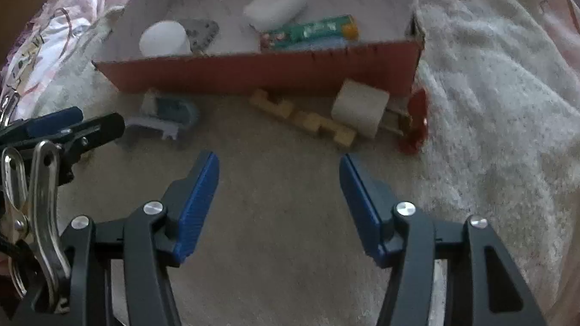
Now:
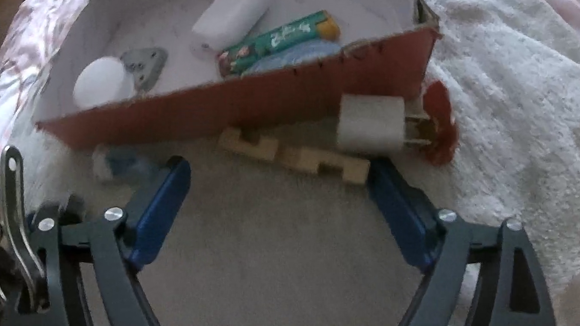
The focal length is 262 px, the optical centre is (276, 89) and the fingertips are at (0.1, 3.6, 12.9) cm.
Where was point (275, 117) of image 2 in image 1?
[295, 87]
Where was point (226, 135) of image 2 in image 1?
[256, 94]
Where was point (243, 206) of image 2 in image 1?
[257, 150]
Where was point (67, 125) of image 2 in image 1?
[125, 69]
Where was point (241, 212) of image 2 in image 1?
[254, 155]
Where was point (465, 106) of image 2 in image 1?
[444, 111]
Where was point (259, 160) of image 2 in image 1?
[277, 117]
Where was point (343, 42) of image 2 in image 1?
[354, 42]
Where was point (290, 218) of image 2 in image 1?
[290, 164]
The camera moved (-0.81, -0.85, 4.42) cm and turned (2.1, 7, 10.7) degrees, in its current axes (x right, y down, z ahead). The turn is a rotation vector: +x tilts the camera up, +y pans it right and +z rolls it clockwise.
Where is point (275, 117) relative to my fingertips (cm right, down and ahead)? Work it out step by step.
Same point in image 1: (295, 87)
Lens distortion: small
Without the rotation = (295, 87) rotated by (-2.1, -7, -10.7) degrees = (263, 96)
Parallax in y = 96 - 117 = -21 px
Pixels from centre = 96 - 89 = 7 px
Depth = (focal length * move down - pixels from centre * move ahead) / parallax = (262 * (-0.85) - 7 * 4.42) / (-21) = (-222.7 - 30.94) / (-21) = -253.64 / (-21) = 12.1 cm
Right of the camera = (x - centre x) * depth / focal length = (275 - 276) * 12.1 / 262 = 0.0 cm
Down from the camera = (y - centre y) * depth / focal length = (117 - 89) * 12.1 / 262 = 1.3 cm
From the fingertips = (right, down, depth) - fingertips = (0.0, 1.3, 12.1) - (0.1, 3.6, 12.9) = (-0.1, -2.3, -0.8) cm
Is that point where the fingertips would close? no
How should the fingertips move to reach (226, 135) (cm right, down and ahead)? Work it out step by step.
Same point in image 1: (256, 94)
Lens distortion: small
Without the rotation = (256, 94) rotated by (-2.1, -7, -10.7) degrees = (226, 110)
Parallax in y = 110 - 135 = -25 px
Pixels from centre = 110 - 89 = 21 px
Depth = (focal length * move down - pixels from centre * move ahead) / parallax = (262 * (-0.85) - 21 * 4.42) / (-25) = (-222.7 - 92.82) / (-25) = -315.52 / (-25) = 12.6 cm
Right of the camera = (x - centre x) * depth / focal length = (226 - 276) * 12.6 / 262 = -2.4 cm
Down from the camera = (y - centre y) * depth / focal length = (135 - 89) * 12.6 / 262 = 2.2 cm
From the fingertips = (right, down, depth) - fingertips = (-2.4, 2.2, 12.6) - (0.1, 3.6, 12.9) = (-2.5, -1.4, -0.3) cm
Is that point where the fingertips would close? maybe
